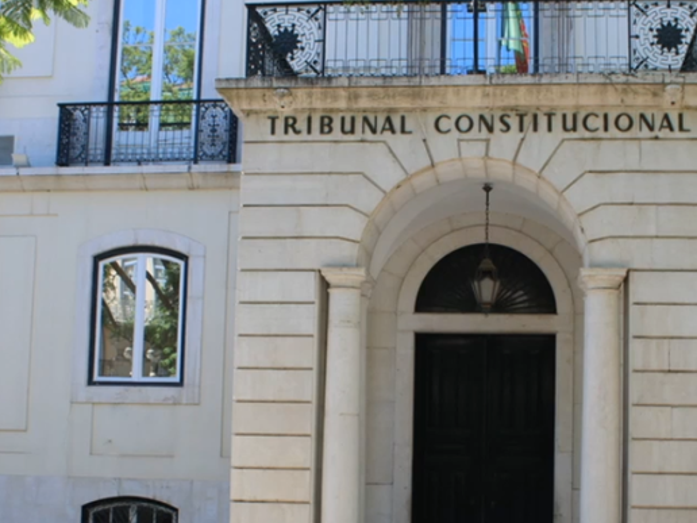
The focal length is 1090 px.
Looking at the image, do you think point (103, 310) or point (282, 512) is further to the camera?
point (103, 310)

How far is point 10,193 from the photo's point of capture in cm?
1352

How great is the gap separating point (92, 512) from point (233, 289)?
307 centimetres

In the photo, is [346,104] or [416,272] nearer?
[346,104]

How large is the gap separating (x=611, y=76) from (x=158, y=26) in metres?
6.28

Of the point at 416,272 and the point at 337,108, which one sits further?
the point at 416,272

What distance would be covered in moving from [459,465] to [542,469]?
3.10ft

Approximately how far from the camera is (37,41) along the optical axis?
14.0 metres

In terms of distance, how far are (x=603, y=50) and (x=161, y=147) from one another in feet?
17.5

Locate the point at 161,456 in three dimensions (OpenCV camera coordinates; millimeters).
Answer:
(-2156, 2250, 12716)

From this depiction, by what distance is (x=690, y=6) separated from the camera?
1064cm

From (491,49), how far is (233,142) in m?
3.23

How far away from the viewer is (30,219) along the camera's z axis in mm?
13449

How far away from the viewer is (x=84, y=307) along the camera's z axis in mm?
13161

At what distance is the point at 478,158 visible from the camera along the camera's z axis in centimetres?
1034

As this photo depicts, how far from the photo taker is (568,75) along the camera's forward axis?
10101mm

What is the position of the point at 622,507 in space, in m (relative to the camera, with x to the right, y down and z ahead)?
(2.53, 2.27, 9.93)

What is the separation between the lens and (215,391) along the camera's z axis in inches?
500

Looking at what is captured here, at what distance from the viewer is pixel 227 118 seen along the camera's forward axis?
13183 mm

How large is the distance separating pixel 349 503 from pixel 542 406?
325 centimetres

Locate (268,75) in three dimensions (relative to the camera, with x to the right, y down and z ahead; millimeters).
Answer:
(-792, -1847, 10967)
